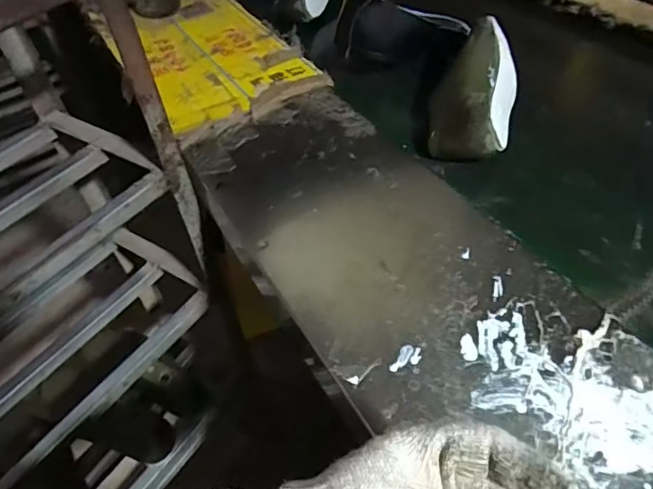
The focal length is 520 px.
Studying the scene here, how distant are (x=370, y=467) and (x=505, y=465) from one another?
63 mm

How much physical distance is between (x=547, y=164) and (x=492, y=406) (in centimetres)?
31.9

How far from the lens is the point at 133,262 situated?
0.849m

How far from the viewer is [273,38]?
0.811 m

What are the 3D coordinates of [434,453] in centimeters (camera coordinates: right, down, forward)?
(5.2, 10.0, 25.4)

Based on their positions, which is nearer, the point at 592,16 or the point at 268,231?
the point at 268,231

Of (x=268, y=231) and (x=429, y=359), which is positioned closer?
(x=429, y=359)

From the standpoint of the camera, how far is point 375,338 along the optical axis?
428 mm

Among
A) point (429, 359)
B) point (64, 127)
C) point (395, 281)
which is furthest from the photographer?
point (64, 127)

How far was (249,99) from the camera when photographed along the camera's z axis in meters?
0.684

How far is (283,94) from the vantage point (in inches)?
27.26

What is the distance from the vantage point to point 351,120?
0.640m

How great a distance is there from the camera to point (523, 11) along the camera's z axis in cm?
91.7

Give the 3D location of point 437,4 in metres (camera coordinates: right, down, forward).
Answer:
(0.244, -0.529, 1.124)

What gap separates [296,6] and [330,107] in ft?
1.005

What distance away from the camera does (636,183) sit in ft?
1.800

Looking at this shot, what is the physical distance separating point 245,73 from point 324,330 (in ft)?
1.473

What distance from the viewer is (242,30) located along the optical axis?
843 mm

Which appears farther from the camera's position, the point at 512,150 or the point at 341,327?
the point at 512,150

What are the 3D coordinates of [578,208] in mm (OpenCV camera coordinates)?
(265, -38, 540)

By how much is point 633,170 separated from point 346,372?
1.309 ft

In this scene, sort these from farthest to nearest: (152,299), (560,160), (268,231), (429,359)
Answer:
(152,299) → (560,160) → (268,231) → (429,359)

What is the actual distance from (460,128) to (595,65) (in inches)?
15.47
